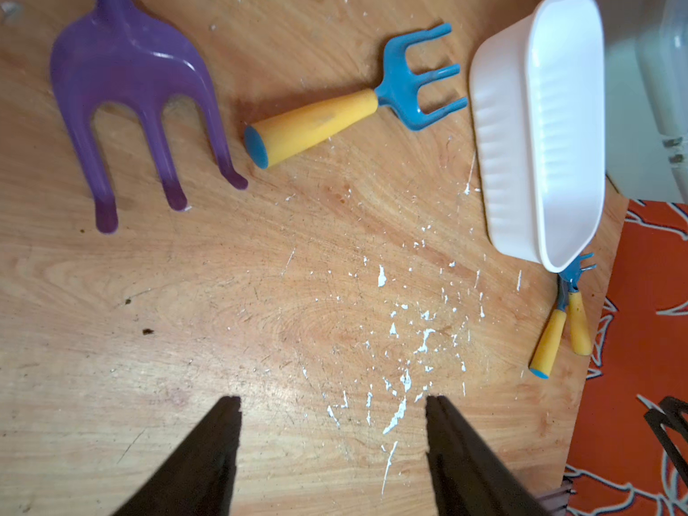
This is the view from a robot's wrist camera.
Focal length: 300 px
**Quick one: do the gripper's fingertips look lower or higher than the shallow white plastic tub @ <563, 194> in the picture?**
lower

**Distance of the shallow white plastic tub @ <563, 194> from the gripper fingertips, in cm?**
43.6 cm

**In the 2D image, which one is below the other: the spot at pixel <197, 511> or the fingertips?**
the spot at pixel <197, 511>

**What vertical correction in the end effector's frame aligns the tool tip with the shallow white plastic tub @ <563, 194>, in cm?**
down by 3.8 cm

